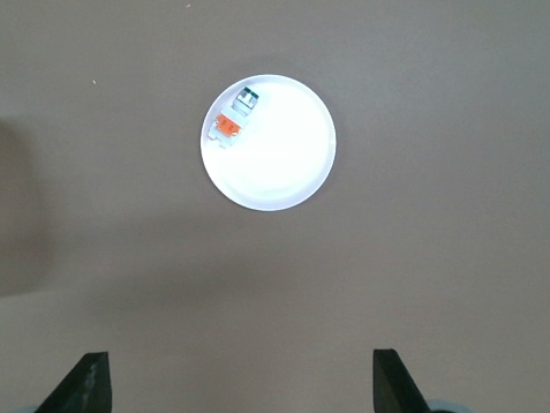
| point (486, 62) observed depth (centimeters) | 60.7 |
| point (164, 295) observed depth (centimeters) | 65.8 |
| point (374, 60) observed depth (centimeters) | 60.8 |
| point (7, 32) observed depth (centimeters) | 60.6 |
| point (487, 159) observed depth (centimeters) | 62.5 |
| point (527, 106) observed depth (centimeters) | 61.4 |
